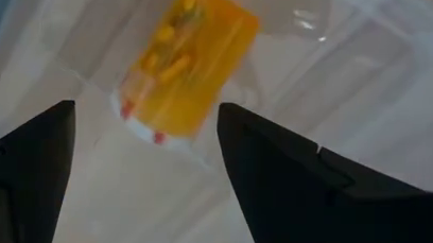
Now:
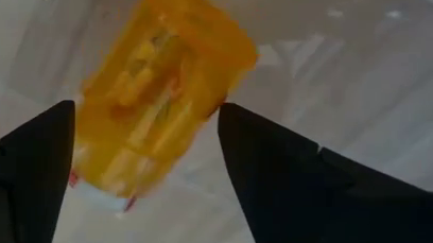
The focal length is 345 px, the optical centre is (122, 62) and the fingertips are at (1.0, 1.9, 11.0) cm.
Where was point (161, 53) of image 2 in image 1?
[188, 35]
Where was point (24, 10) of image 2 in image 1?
[83, 0]
